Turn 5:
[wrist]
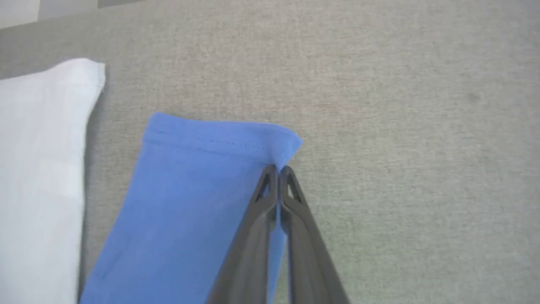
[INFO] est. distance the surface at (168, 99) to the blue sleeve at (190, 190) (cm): 6
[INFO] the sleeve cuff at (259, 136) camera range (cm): 12
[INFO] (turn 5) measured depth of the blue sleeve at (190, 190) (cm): 12
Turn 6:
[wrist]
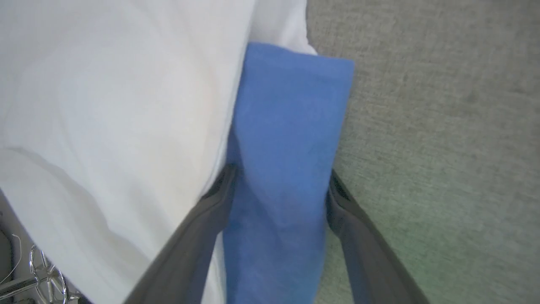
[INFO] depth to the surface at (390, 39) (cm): 8
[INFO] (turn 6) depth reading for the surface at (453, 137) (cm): 7
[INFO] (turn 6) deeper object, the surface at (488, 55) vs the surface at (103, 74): surface at (103, 74)
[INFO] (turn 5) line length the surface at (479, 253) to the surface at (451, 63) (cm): 12
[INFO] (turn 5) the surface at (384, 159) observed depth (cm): 12
